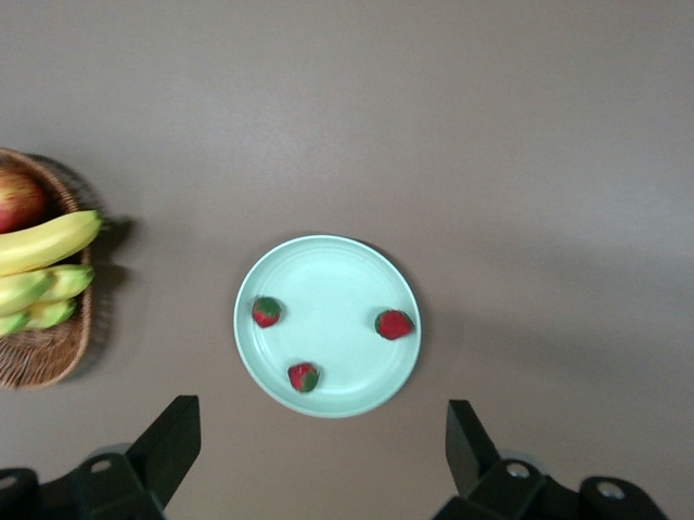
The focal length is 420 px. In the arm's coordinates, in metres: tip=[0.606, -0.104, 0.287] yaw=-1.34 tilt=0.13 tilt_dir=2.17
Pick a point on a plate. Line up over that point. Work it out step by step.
Plate: at (331, 287)
Going straight down, the gripper lands at: (374, 286)
Gap right in the image ≈ -0.047 m
Gap up in the image ≈ -0.001 m
Image right, in the arm's axes = (cos(yaw), sin(yaw)) = (cos(-1.34), sin(-1.34)) = (0.229, -0.973)
Image up, in the arm's axes = (-sin(yaw), cos(yaw)) = (0.973, 0.229)
Move = gap right * image right + gap up * image up = -0.047 * (0.229, -0.973) + (-0.001) * (0.973, 0.229) = (-0.012, 0.046) m
Target = tip + move = (0.606, -0.104) + (-0.012, 0.046) = (0.594, -0.058) m
Length of the move = sqrt((-0.012)^2 + 0.046^2) = 0.048 m
Lined up before moving (within 0.02 m)? 0.048 >= 0.02, so no
